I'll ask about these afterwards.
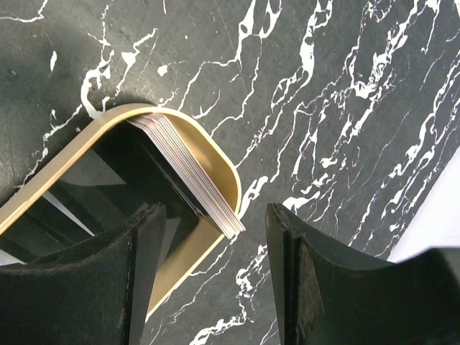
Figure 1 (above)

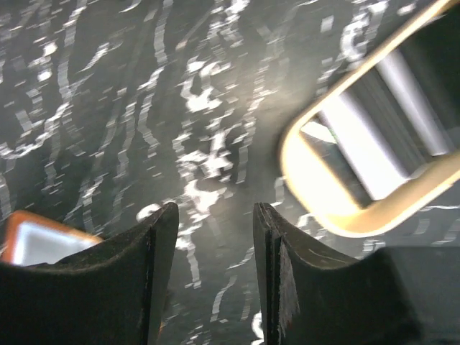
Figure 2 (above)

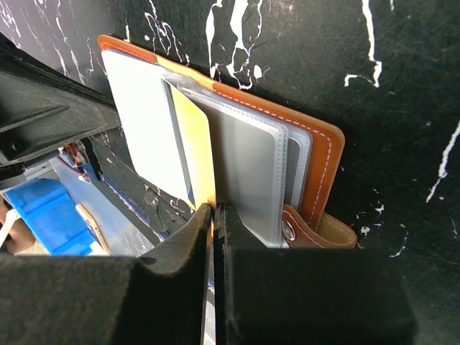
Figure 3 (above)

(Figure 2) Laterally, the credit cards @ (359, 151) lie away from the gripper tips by 11 cm to the right.
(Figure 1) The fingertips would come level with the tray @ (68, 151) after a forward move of 2 cm.
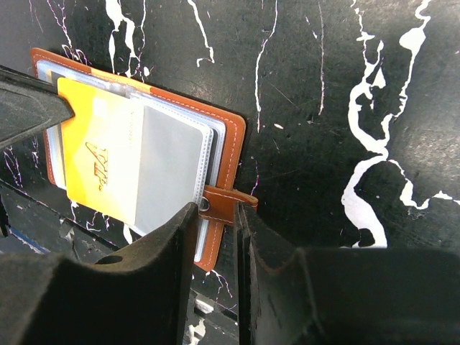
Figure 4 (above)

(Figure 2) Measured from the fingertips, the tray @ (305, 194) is 12 cm away.
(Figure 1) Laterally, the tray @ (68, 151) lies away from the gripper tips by 7 cm to the left.
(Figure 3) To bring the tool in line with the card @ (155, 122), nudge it left.
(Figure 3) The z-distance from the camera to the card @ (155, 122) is 16 cm.
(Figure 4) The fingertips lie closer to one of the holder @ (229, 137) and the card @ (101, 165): the holder.
